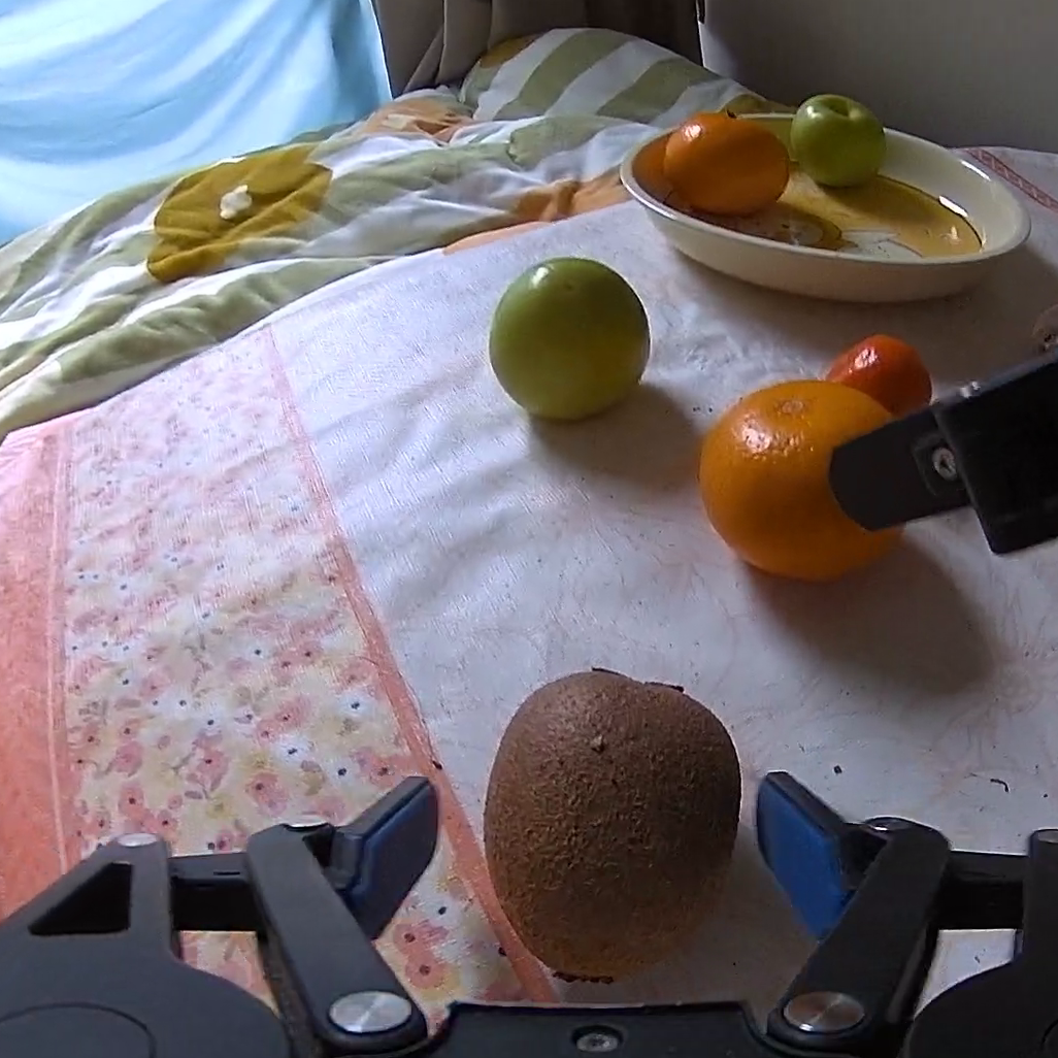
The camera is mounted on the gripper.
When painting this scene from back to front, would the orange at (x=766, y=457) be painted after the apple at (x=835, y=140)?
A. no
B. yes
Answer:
B.
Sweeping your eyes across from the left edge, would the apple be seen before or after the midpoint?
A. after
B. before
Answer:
A.
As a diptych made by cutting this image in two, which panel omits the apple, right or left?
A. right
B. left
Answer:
B.
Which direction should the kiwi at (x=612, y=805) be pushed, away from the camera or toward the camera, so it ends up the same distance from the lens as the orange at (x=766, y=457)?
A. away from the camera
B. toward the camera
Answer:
A.
